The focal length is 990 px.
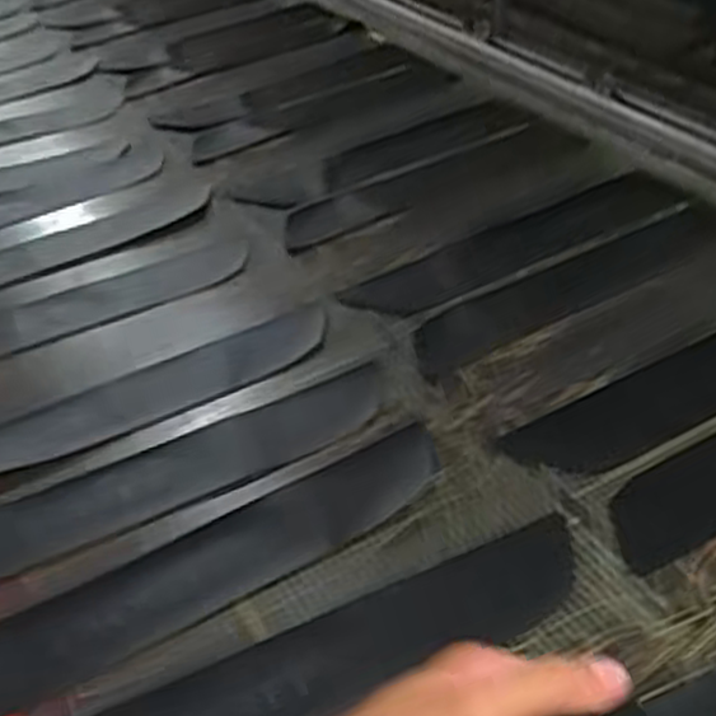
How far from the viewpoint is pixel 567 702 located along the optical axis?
30.9 cm

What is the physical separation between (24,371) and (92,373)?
8.1 centimetres

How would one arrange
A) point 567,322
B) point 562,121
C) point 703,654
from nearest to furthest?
point 703,654, point 567,322, point 562,121

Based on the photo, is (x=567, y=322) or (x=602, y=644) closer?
(x=602, y=644)

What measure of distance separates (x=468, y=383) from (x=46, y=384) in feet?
1.767

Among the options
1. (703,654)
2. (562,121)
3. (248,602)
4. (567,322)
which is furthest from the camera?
(562,121)

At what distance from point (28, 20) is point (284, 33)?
0.621 metres

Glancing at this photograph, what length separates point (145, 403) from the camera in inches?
47.31

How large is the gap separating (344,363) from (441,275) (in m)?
0.205

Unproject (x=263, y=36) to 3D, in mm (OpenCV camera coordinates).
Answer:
(-194, -674, 2198)

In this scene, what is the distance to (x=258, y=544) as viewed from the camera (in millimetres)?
980

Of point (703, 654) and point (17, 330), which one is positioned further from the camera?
point (17, 330)

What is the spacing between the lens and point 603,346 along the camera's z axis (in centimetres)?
118.7

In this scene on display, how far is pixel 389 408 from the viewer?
1.147 meters

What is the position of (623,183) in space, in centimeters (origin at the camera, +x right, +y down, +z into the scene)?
(40.6, -26.3, 151.7)

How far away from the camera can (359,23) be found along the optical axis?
220.5 cm

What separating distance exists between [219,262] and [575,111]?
73.1 centimetres

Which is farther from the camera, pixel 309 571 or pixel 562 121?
pixel 562 121

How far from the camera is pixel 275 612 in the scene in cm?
92.4

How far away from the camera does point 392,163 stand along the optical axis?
5.610 feet

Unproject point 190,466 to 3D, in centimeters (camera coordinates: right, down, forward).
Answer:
(-18.1, 11.9, 109.0)

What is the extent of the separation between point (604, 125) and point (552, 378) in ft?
2.405

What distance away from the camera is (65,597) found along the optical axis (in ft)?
3.141
